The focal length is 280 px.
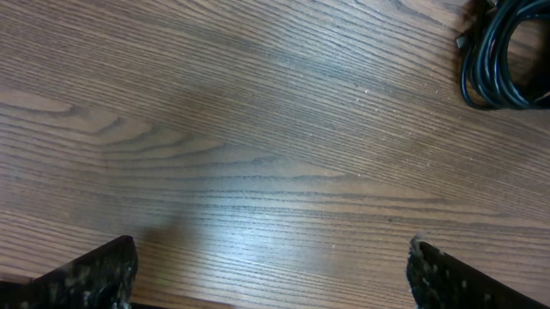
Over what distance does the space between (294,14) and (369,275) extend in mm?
277

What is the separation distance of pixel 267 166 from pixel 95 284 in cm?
19.6

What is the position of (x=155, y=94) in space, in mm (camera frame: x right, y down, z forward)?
(-104, -52, 240)

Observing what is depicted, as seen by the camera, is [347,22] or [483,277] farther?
[347,22]

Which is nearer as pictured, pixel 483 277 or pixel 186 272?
pixel 483 277

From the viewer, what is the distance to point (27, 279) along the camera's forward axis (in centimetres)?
29.1

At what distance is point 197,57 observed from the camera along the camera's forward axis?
23.3 cm

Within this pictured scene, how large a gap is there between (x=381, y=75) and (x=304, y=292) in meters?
0.243

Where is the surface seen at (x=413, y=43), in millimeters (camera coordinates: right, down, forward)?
(117, -96, 237)

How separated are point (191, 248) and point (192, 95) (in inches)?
6.16

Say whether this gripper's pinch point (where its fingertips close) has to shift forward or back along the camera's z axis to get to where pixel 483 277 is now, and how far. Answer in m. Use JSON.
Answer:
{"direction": "back", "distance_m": 0.028}

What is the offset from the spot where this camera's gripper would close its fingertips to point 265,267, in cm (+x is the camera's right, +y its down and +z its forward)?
(-1.0, 8.7, 20.5)

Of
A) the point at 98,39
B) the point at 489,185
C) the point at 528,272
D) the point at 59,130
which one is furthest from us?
the point at 528,272

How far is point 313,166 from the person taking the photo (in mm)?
267

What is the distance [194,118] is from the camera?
0.248 meters

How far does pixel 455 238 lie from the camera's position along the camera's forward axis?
0.300 metres

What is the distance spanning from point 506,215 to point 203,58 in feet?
1.129

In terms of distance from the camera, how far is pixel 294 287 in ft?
1.017

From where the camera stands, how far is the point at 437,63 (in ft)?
0.796

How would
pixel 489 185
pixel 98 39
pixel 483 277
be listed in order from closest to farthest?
pixel 483 277
pixel 98 39
pixel 489 185

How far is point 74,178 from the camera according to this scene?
0.853ft

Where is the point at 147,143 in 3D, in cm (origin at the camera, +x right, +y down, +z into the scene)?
(-11.7, -1.1, 25.3)

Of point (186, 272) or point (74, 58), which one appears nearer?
point (74, 58)

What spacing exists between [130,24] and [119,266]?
0.208 meters

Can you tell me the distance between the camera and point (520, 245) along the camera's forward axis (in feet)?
1.005

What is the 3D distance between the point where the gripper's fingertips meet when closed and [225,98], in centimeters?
17.6

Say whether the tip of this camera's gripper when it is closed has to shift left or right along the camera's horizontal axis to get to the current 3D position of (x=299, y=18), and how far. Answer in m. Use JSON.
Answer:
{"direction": "right", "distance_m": 0.020}
